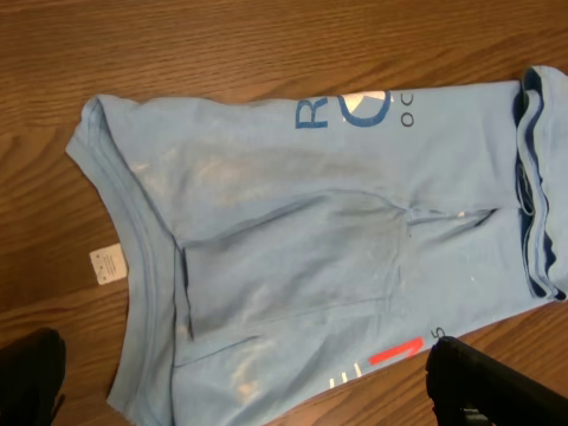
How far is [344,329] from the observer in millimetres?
350

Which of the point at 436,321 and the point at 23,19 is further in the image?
the point at 436,321

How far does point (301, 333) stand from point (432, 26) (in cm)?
32.3

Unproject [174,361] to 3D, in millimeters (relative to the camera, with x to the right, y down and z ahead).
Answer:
(-87, 118, 298)

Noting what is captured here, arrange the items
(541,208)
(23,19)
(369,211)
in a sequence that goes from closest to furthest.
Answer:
(23,19) → (369,211) → (541,208)

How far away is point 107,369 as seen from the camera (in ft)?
0.922

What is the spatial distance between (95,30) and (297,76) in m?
0.169

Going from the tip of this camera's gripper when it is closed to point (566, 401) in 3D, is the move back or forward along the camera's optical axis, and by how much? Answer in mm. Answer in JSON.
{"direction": "back", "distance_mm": 28}

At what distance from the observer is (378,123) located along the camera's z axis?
36.8 cm

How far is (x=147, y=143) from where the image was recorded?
0.967 feet

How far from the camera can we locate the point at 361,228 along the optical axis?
360mm

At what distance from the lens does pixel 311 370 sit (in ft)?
1.114

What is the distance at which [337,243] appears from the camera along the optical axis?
0.351m

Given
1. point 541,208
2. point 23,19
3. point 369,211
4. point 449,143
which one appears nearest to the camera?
point 23,19

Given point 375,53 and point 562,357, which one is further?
point 562,357

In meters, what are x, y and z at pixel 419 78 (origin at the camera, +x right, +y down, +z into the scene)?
(0.131, -0.131, 0.387)

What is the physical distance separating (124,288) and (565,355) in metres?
0.468

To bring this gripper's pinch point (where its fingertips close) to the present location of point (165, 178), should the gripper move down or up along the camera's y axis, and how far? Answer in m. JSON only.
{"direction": "up", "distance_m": 0.062}

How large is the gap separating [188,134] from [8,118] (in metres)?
0.131

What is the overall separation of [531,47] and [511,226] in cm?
19.6

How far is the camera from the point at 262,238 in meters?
0.326

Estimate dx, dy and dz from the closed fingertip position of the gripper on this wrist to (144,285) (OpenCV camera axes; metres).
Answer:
(-0.099, 0.023, 0.198)

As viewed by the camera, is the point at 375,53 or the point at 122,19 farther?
the point at 375,53

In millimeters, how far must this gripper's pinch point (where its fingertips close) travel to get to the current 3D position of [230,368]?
241

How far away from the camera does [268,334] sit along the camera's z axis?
0.326 meters

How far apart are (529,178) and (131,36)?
41.7cm

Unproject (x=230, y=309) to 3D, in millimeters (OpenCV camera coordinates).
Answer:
(-45, 80, 315)
